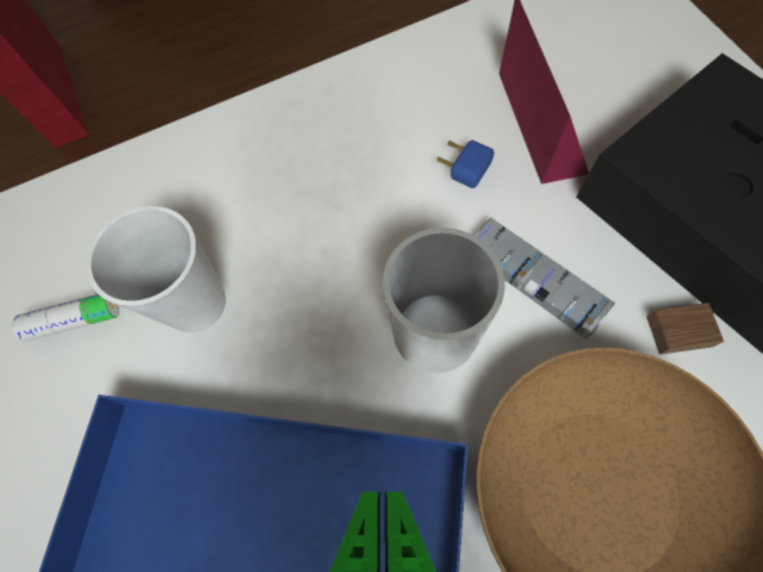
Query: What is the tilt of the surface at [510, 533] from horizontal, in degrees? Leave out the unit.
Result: 39
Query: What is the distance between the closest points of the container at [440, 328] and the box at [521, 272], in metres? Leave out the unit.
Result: 0.034
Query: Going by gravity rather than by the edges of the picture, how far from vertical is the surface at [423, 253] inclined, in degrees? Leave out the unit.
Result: 2
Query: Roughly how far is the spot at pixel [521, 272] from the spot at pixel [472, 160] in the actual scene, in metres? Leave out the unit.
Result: 0.103
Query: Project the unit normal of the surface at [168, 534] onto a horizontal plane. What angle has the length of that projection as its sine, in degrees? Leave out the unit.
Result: 0
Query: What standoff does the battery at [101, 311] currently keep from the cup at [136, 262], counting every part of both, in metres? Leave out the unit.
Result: 0.033
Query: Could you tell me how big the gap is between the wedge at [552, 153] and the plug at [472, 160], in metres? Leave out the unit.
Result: 0.033
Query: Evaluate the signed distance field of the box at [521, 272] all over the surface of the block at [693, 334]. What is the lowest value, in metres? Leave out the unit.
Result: 0.027
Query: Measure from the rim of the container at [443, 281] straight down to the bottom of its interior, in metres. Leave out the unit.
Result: 0.095
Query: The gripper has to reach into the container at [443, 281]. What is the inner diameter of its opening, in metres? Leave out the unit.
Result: 0.062
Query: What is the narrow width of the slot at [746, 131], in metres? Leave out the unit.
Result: 0.008
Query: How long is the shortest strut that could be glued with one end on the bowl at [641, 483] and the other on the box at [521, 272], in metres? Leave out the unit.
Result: 0.030
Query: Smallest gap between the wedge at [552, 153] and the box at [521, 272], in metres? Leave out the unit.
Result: 0.059
